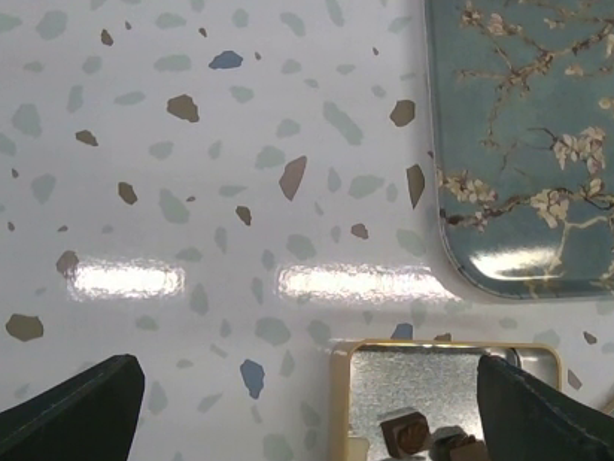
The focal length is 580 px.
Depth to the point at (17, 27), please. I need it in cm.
Somewhere near 33.8 cm.
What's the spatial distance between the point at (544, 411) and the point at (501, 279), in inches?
10.1 in or so.
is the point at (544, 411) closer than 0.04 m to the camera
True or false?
False.
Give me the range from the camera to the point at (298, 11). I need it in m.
Around 0.361 m.
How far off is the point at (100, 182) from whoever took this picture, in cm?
I'd estimate 32.8 cm.
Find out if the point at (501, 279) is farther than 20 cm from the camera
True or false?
True.
